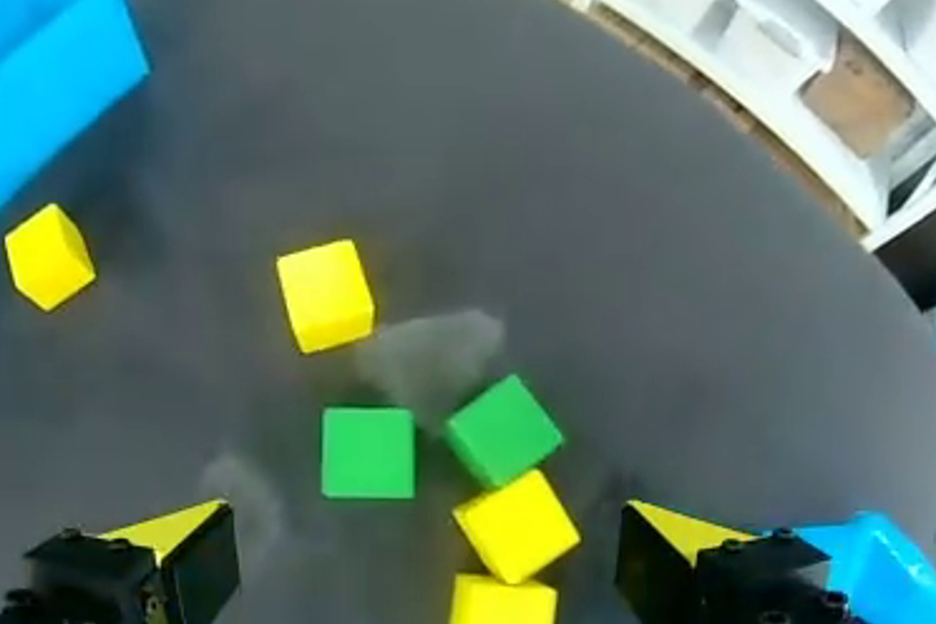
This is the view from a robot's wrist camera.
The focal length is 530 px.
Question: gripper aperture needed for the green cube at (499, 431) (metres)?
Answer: 0.03 metres

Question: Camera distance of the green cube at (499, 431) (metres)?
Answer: 0.18 metres

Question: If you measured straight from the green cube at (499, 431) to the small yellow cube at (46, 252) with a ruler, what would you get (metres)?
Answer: 0.20 metres

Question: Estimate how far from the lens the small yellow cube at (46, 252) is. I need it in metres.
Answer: 0.18 metres

